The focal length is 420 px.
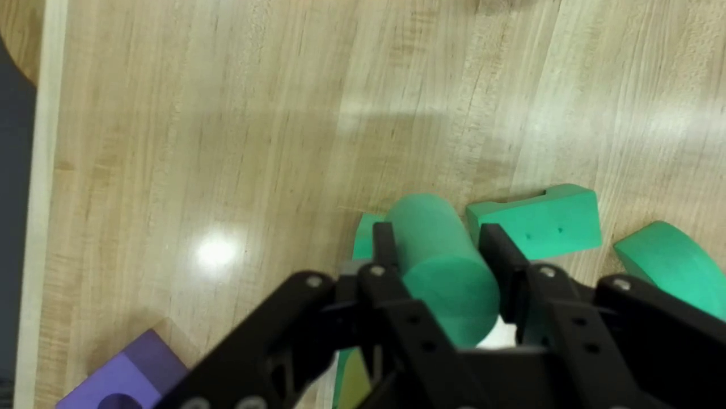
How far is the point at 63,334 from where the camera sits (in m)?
0.352

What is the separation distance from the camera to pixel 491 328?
0.463 feet

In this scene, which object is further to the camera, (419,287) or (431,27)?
(431,27)

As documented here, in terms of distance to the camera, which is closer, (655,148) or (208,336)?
(655,148)

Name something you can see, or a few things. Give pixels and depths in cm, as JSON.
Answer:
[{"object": "green cylinder block", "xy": [445, 278], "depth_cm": 13.7}]

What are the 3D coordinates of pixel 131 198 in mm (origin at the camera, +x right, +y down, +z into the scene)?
(-183, -5, 329)

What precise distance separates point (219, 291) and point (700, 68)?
0.385 m

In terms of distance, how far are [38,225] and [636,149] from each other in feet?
1.510

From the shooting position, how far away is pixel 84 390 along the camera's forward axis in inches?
12.33

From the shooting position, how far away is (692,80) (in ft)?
0.930

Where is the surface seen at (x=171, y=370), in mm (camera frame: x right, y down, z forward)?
(-153, 132, 332)

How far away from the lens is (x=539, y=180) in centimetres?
30.0

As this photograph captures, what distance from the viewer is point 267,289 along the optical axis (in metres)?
0.332

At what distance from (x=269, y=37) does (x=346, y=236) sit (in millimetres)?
157

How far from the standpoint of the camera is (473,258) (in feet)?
0.454

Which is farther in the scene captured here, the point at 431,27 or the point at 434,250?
the point at 431,27

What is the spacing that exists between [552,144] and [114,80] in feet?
1.073

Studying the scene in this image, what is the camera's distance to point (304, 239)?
0.323 m
